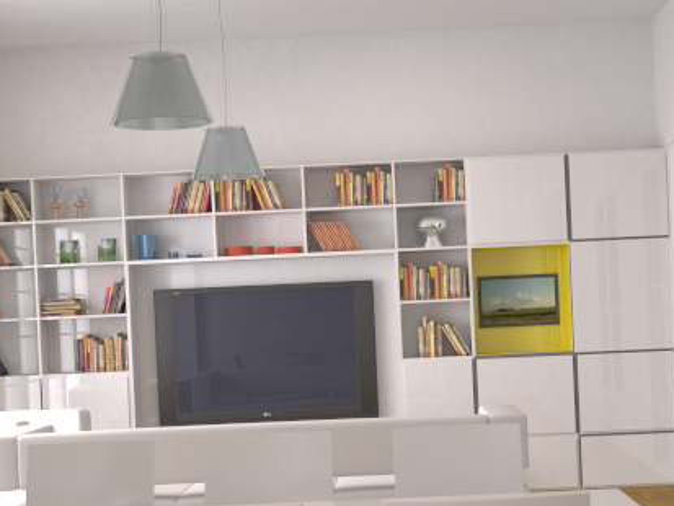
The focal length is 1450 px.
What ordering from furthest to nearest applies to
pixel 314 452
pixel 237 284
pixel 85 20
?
pixel 237 284, pixel 85 20, pixel 314 452

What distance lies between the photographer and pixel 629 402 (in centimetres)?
1056

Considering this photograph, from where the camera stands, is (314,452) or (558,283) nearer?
(314,452)

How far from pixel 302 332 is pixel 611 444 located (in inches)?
96.2

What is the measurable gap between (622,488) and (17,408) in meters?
4.50

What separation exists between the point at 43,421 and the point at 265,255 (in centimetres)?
231

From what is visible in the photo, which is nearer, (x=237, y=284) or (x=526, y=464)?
(x=526, y=464)

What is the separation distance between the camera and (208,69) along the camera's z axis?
11.2 m

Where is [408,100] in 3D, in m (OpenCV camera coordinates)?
(0.55, -1.16, 11.11)

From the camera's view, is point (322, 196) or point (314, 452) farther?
point (322, 196)

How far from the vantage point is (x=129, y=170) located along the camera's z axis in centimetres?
1117

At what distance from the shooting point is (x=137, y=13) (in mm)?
10136

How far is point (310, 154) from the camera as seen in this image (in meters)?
11.1

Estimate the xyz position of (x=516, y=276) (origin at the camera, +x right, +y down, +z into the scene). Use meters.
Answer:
(1.36, 0.18, 10.92)

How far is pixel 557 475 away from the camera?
1056 cm

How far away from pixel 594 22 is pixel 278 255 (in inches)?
118

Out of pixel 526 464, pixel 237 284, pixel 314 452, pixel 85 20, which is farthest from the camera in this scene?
pixel 237 284

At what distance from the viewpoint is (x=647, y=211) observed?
10.6m

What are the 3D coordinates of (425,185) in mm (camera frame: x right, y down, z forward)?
(668, -509, 10984)

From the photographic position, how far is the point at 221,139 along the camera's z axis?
8.96 meters

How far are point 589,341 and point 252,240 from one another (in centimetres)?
265

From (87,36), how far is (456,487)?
256 inches

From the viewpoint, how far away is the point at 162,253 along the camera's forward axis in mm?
11046
